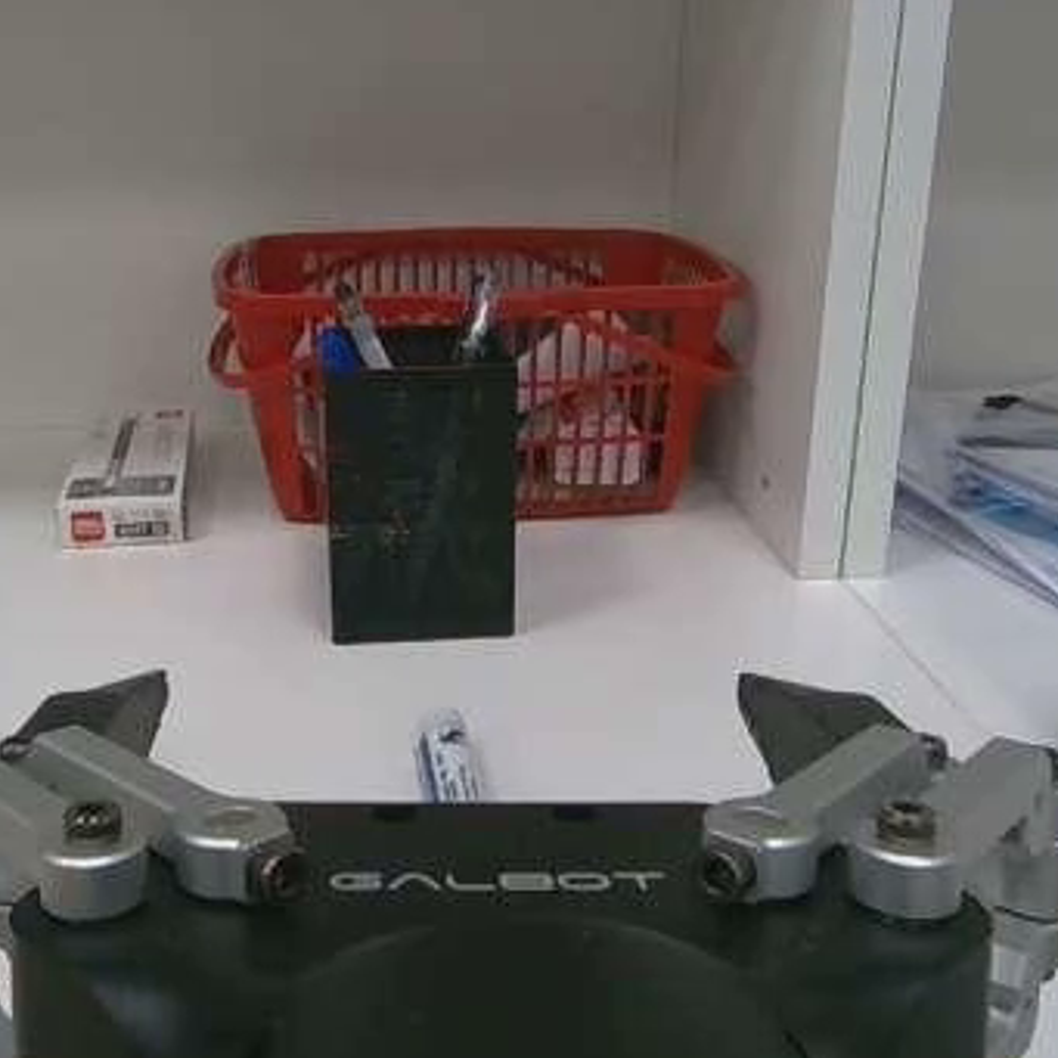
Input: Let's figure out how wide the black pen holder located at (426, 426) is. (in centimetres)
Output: 7.0 centimetres
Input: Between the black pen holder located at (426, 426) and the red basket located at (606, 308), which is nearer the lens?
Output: the black pen holder
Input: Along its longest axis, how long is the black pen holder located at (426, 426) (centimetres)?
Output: 12.8 centimetres
